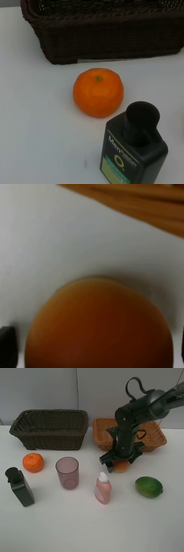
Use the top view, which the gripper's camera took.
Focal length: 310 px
What's the minimum gripper opening that fits around the mandarin at 97,92?
A: 0.07 m
B: 0.04 m
A
For the log: distance between the black pump bottle at 132,155 and the mandarin at 97,92?
A: 0.08 m
B: 0.14 m
B
